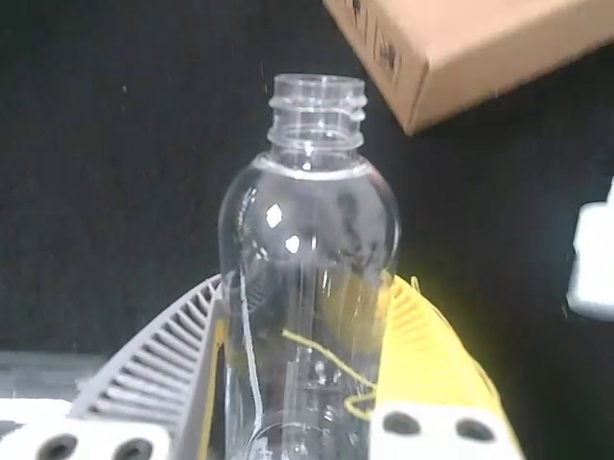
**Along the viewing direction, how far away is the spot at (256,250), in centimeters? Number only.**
10.0

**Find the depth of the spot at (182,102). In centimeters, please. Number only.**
27.3

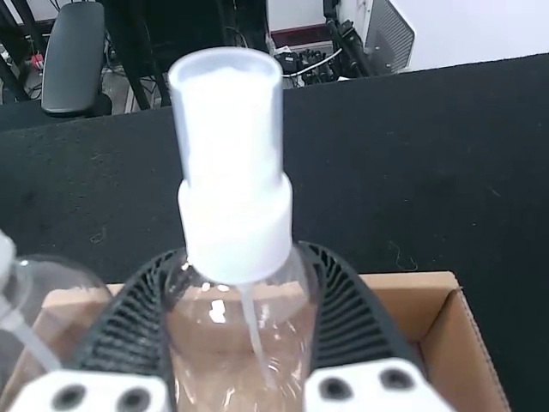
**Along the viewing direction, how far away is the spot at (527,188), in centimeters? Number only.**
24.6

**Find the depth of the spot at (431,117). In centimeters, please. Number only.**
28.9

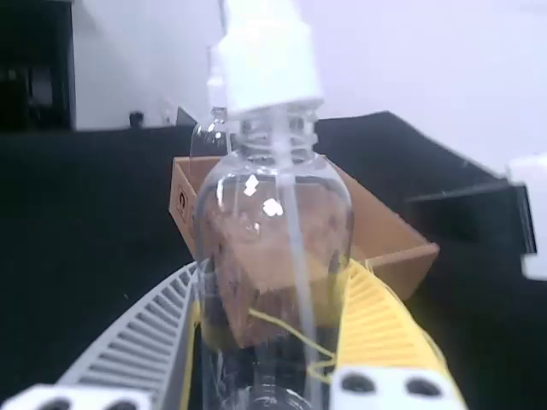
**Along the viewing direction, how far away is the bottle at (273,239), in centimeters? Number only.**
9.3

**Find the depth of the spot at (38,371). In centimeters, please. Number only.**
21.2

